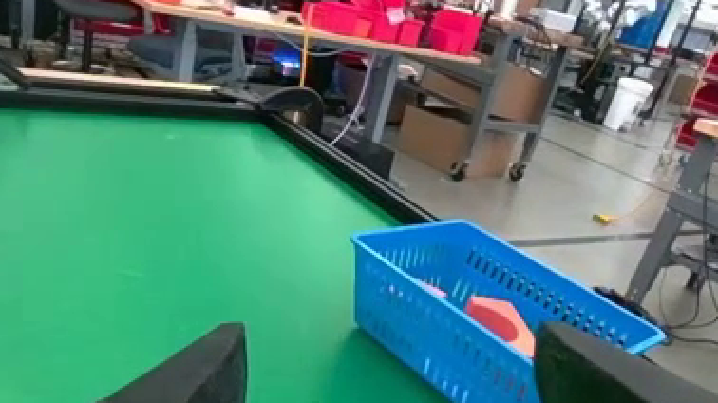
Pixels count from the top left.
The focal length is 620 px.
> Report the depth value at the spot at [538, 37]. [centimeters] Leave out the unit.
352
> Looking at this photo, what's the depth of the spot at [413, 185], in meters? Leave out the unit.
3.40
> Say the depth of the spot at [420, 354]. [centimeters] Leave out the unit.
33
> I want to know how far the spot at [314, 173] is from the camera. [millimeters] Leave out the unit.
636
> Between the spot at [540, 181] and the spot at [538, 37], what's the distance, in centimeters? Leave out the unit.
103
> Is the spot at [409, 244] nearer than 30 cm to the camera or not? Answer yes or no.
No.
